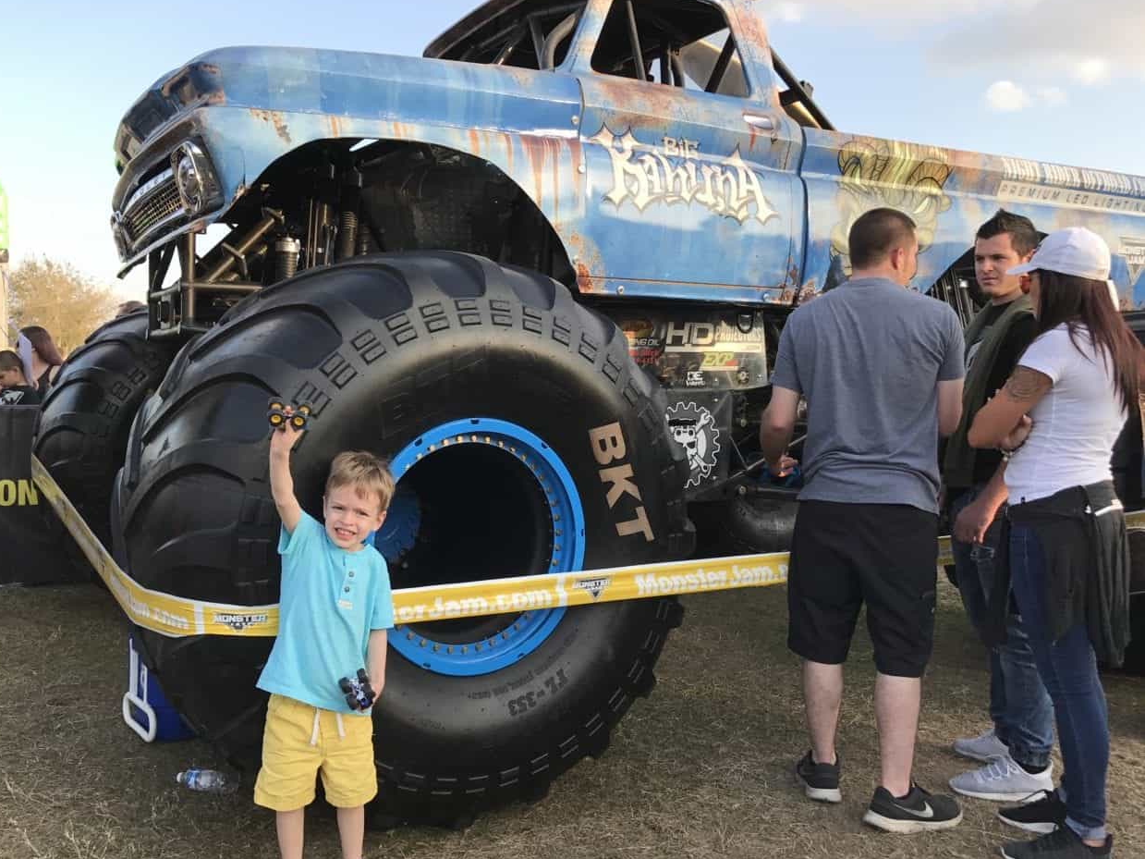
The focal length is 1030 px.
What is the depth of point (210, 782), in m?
3.152
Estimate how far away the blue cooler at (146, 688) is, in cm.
344.0
